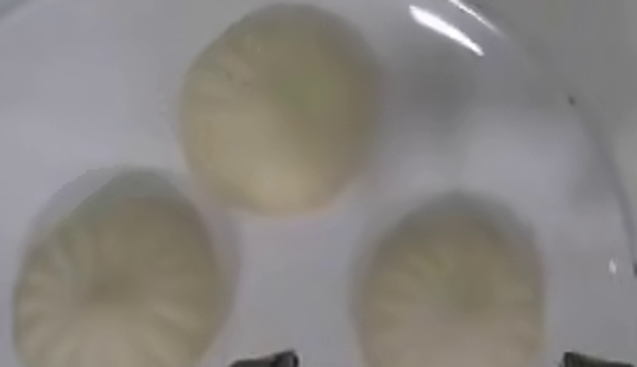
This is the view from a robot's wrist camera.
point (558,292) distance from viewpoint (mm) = 305
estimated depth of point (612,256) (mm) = 303
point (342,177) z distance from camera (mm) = 307
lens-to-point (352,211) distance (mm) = 307
